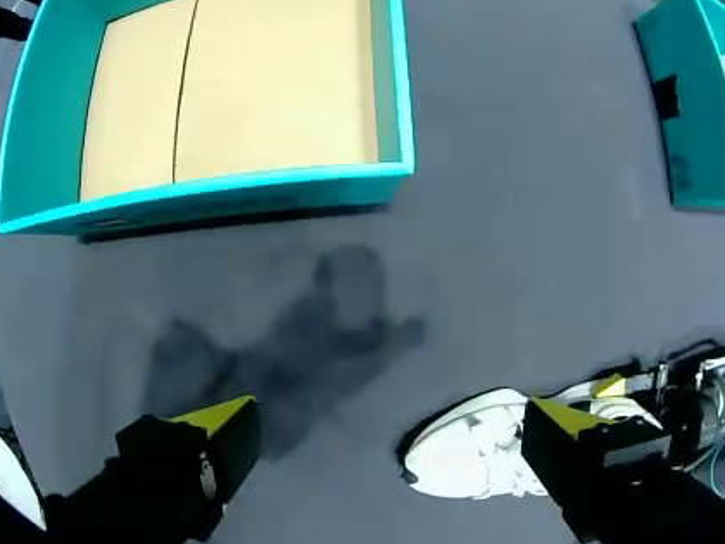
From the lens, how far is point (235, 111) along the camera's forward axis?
335mm

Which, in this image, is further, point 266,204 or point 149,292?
point 149,292

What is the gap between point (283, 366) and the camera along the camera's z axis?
361 millimetres

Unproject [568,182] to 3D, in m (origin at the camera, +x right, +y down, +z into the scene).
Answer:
(0.231, -0.103, 0.358)

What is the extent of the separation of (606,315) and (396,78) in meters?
0.368

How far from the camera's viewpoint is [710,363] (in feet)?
0.979

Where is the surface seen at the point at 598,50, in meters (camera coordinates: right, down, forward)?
(0.301, -0.299, 0.344)

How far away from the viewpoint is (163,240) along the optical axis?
0.346 metres

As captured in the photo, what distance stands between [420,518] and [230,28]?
24.58 inches

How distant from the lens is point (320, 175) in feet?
0.689

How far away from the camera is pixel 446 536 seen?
38.6 cm

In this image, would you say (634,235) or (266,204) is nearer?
(266,204)

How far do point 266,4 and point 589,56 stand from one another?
404mm

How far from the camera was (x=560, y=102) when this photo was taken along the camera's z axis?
349 mm

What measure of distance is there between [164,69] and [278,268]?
27.0cm

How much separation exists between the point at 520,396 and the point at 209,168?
409mm

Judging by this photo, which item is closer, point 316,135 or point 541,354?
point 316,135

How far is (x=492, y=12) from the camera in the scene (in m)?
0.337

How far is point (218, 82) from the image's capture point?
331mm

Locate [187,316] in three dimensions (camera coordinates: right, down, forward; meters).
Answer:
(-0.186, 0.046, 0.353)

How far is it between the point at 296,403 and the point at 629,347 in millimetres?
419
